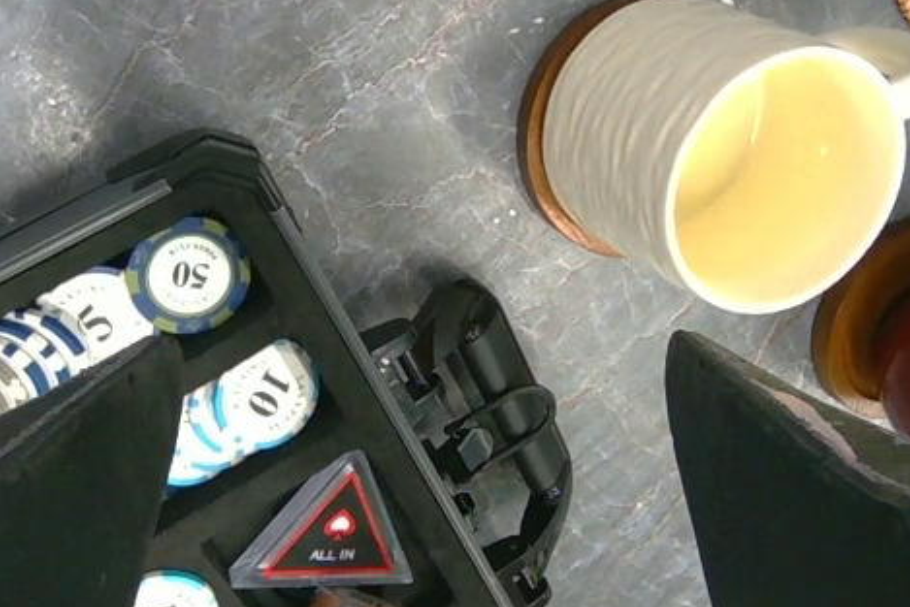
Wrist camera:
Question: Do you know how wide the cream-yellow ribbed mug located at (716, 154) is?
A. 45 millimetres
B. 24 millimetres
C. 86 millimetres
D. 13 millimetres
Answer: C

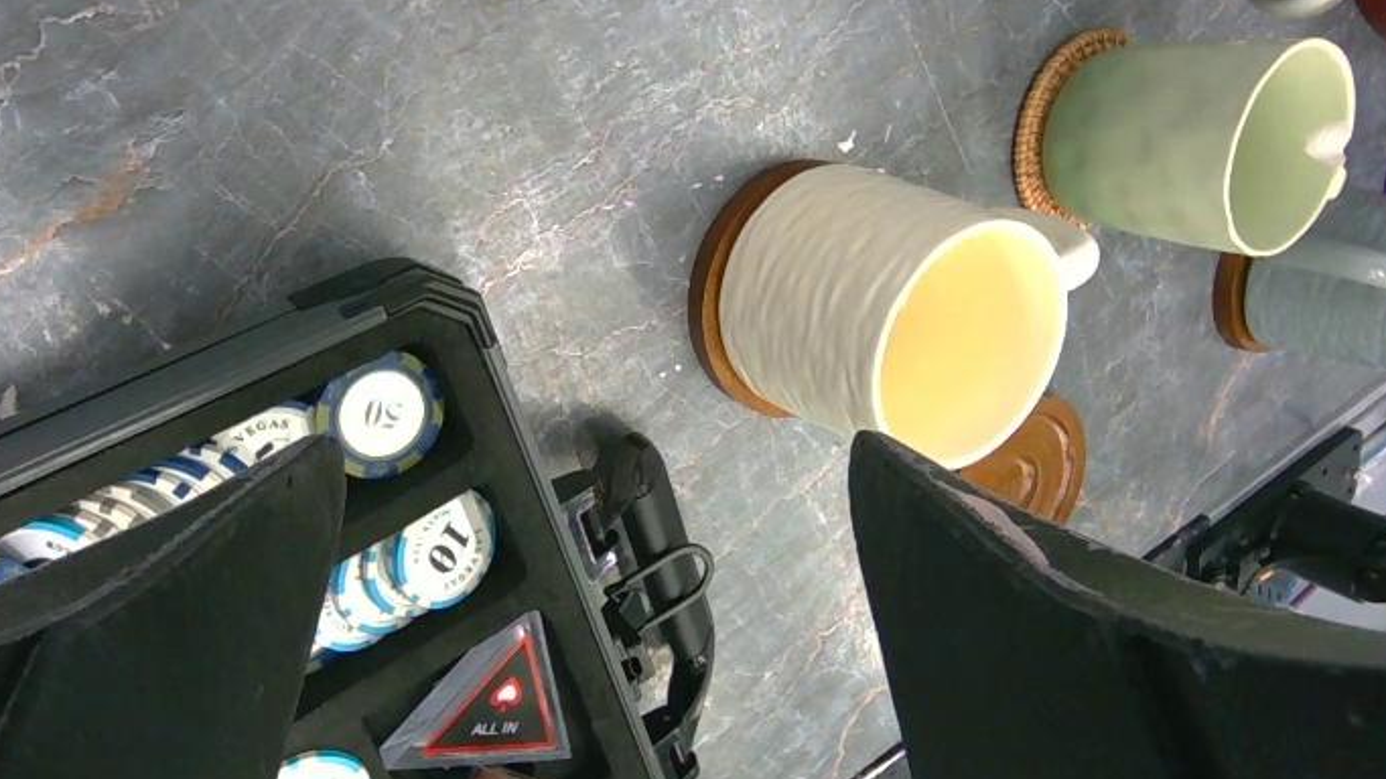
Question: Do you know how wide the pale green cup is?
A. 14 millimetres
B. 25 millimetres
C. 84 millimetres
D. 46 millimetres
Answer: C

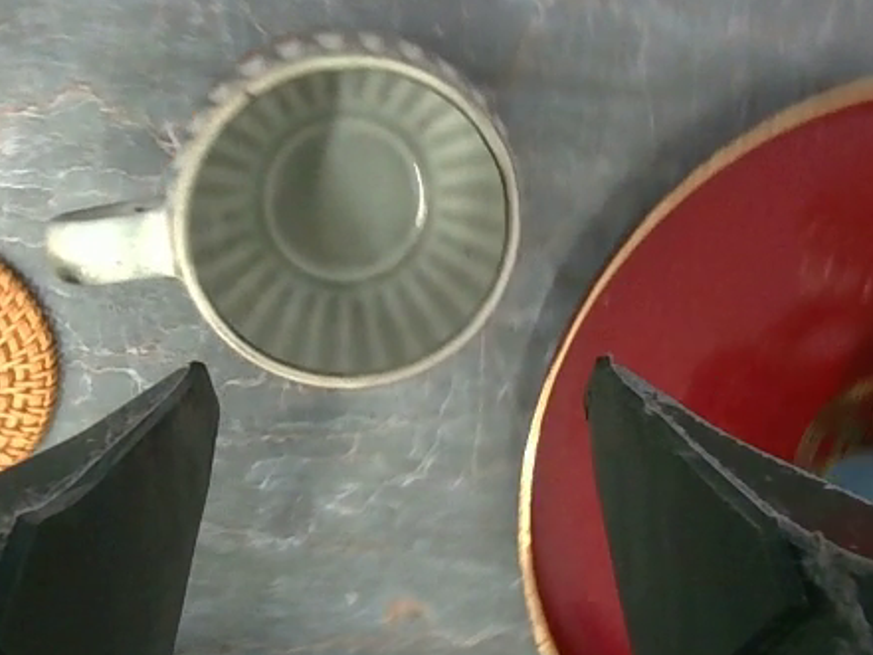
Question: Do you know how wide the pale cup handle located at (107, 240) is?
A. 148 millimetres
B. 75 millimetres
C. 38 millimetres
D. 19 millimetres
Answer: D

